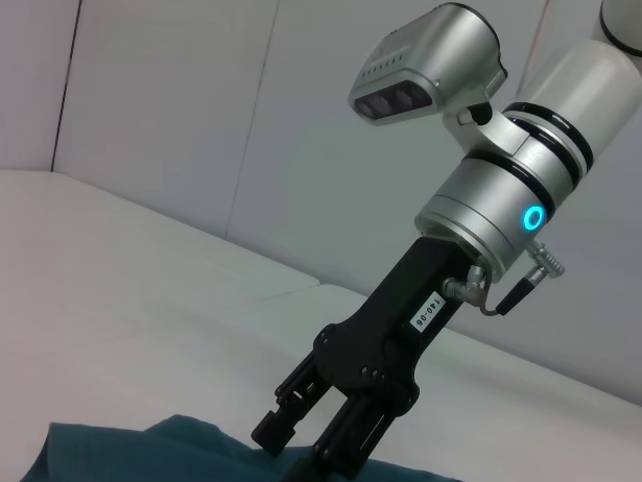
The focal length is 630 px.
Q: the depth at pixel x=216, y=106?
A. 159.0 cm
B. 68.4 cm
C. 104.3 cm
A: C. 104.3 cm
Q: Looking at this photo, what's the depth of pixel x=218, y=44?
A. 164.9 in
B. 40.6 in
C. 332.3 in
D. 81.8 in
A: B. 40.6 in
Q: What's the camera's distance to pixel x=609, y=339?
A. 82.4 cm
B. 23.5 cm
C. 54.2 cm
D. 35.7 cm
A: A. 82.4 cm
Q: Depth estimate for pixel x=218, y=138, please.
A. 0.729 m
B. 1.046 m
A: B. 1.046 m
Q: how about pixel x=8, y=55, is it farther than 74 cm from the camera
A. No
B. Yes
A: B. Yes
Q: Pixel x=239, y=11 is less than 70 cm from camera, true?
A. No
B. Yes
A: A. No
